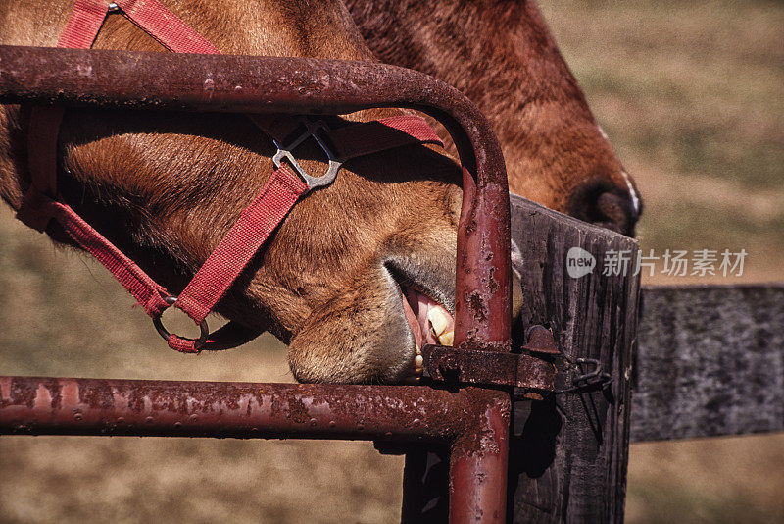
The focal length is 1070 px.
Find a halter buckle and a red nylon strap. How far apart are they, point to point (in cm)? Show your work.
Halter buckle: at (321, 144), depth ≈ 80.3 cm
Red nylon strap: at (241, 242), depth ≈ 80.9 cm
Difference in the image plane ≈ 9.6 cm
Depth difference = 80.9 − 80.3 = 0.6 cm
Total distance = √(difference in the image plane² + depth difference²) = √(9.6² + 0.6²) = 9.6 cm
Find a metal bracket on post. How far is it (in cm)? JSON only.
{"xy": [498, 365], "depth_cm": 77.9}
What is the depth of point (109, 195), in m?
0.82
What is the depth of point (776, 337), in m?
1.21
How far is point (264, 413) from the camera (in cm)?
74.1
